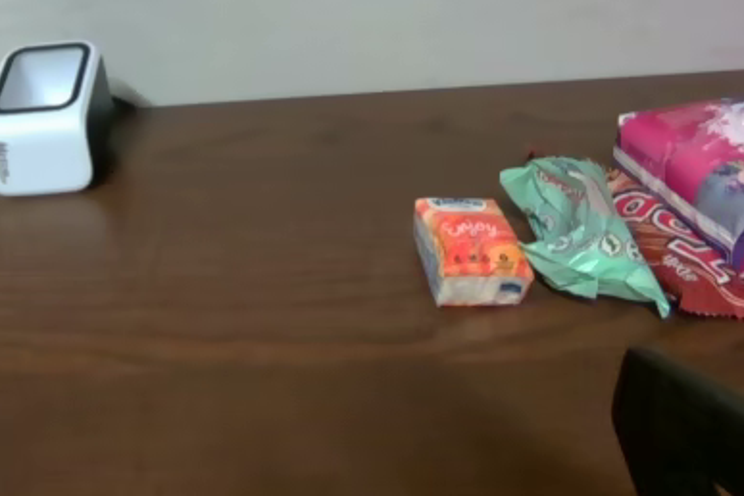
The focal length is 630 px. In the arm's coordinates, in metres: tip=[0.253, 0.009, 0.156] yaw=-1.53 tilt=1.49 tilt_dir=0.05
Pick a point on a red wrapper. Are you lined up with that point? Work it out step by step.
Red wrapper: pixel (694, 272)
Spot straight below the gripper: below the picture
Gap right in the picture ≈ 0.202 m
Gap up in the picture ≈ 0.199 m
Picture right, in the arm's axes = (cos(yaw), sin(yaw)) = (cos(-1.53), sin(-1.53)) = (0.041, -0.999)
Picture up, in the arm's axes = (-sin(yaw), cos(yaw)) = (0.999, 0.041)
Move = gap right · picture right + gap up · picture up = 0.202 · (0.041, -0.999) + 0.199 · (0.999, 0.041) = (0.207, -0.194) m
Target = tip + move = (0.253, 0.009) + (0.207, -0.194) = (0.460, -0.185) m
Distance to move = √(0.207² + (-0.194)²) = 0.284 m
Lined up (within 0.02 m)? 0.284 ≥ 0.02, so no
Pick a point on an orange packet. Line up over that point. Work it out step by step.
Orange packet: pixel (479, 275)
Spot straight below the gripper: below the picture
Gap right in the picture ≈ 0.091 m
Gap up in the picture ≈ 0.206 m
Picture right, in the arm's axes = (cos(yaw), sin(yaw)) = (cos(-1.53), sin(-1.53)) = (0.041, -0.999)
Picture up, in the arm's axes = (-sin(yaw), cos(yaw)) = (0.999, 0.041)
Move = gap right · picture right + gap up · picture up = 0.091 · (0.041, -0.999) + 0.206 · (0.999, 0.041) = (0.210, -0.082) m
Target = tip + move = (0.253, 0.009) + (0.210, -0.082) = (0.463, -0.073) m
Distance to move = √(0.210² + (-0.082)²) = 0.225 m
Already lined up (within 0.02 m)? 0.225 ≥ 0.02, so no
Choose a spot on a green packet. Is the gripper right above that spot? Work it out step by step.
Green packet: pixel (587, 260)
Spot straight below the gripper: below the picture
Gap right in the picture ≈ 0.149 m
Gap up in the picture ≈ 0.207 m
Picture right, in the arm's axes = (cos(yaw), sin(yaw)) = (cos(-1.53), sin(-1.53)) = (0.041, -0.999)
Picture up, in the arm's axes = (-sin(yaw), cos(yaw)) = (0.999, 0.041)
Move = gap right · picture right + gap up · picture up = 0.149 · (0.041, -0.999) + 0.207 · (0.999, 0.041) = (0.213, -0.140) m
Target = tip + move = (0.253, 0.009) + (0.213, -0.140) = (0.466, -0.131) m
Distance to move = √(0.213² + (-0.140)²) = 0.255 m
Lined up (within 0.02 m)? 0.255 ≥ 0.02, so no
